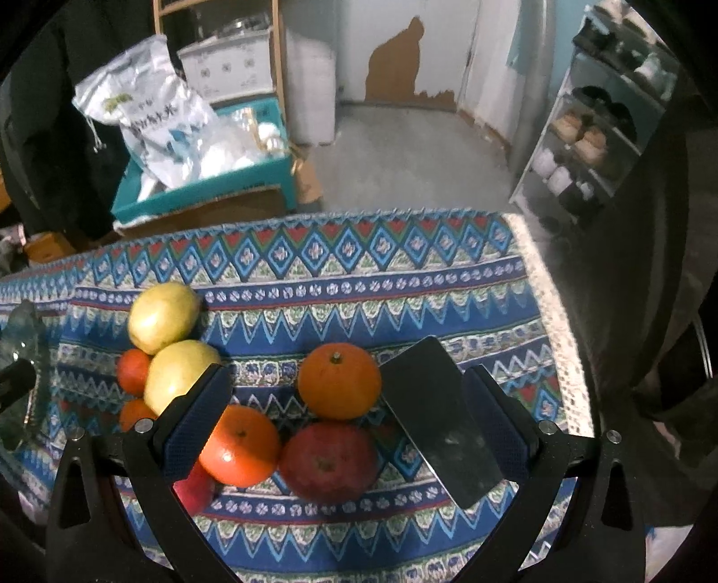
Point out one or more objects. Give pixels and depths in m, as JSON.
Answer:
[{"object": "dark flat slab", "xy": [441, 425], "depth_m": 0.206}]

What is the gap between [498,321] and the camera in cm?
25.4

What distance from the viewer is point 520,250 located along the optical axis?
10.90 inches

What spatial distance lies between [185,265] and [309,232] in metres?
0.146

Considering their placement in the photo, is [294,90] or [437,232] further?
[294,90]

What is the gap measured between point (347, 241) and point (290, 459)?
21.1 cm

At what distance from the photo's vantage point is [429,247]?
0.947ft

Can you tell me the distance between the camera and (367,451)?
0.540 feet

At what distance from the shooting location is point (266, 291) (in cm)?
27.0

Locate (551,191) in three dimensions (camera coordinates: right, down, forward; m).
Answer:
(0.686, -0.331, 0.701)

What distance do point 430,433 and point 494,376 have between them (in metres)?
0.083

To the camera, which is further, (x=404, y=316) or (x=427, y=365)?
(x=404, y=316)

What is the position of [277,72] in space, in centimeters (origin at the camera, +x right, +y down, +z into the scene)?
(-16.3, -50.6, 48.1)

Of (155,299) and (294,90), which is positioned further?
(294,90)

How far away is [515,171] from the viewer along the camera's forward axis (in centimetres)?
102.4

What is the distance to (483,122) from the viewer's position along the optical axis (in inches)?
48.20

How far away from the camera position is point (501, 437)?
7.0cm

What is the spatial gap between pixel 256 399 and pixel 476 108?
173.3 centimetres
